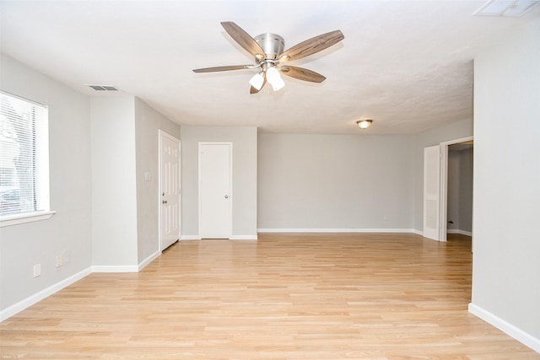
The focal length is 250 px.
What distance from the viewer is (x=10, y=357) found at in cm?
184

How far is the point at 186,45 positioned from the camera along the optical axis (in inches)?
84.7

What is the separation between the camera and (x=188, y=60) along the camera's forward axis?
242 cm

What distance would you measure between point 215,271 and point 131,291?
1059mm

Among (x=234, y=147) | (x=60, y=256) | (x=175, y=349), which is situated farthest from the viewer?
(x=234, y=147)

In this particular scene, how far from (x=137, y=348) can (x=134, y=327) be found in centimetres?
32

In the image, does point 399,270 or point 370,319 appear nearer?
point 370,319

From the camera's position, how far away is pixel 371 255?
442 centimetres

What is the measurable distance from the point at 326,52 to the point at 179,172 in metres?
4.01

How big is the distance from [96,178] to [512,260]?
4611 millimetres

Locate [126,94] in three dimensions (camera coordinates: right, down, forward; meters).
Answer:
(-1.92, -1.16, 3.42)

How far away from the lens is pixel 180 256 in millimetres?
4246

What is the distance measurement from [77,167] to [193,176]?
7.80 feet

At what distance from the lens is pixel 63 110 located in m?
3.05

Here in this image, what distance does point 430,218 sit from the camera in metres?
5.69

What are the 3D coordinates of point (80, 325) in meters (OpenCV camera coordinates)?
(-1.66, 1.28, 2.23)

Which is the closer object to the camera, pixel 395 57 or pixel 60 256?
pixel 395 57

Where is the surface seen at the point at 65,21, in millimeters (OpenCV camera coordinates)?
(-1482, -1149, 1846)

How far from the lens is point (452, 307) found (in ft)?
8.40

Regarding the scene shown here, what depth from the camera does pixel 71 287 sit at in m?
3.05

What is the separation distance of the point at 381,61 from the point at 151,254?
4058mm

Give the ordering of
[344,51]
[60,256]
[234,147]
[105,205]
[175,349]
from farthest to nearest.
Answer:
1. [234,147]
2. [105,205]
3. [60,256]
4. [344,51]
5. [175,349]

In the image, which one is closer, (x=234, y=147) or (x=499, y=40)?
(x=499, y=40)
